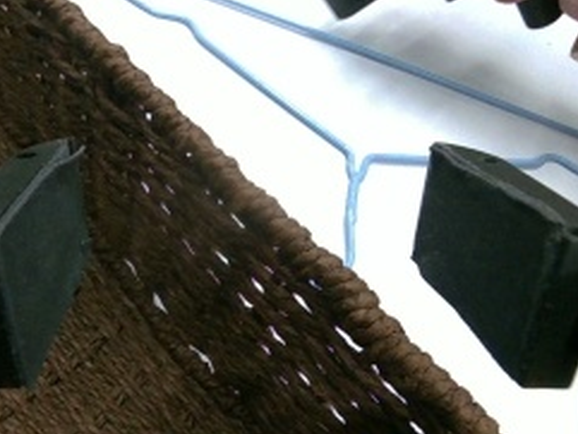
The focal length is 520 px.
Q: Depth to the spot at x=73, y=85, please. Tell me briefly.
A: The depth is 173 mm.
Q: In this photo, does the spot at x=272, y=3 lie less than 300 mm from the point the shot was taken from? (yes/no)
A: no
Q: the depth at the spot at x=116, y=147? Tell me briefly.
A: That's 174 mm.
